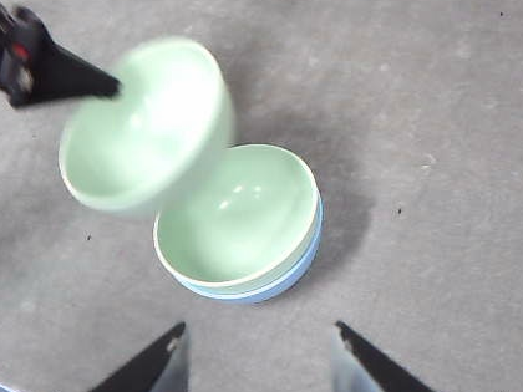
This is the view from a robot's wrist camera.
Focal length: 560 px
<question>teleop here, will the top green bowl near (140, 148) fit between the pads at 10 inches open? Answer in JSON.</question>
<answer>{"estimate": true}</answer>
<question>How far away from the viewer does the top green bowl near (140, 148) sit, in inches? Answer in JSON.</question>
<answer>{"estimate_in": 18.5}</answer>
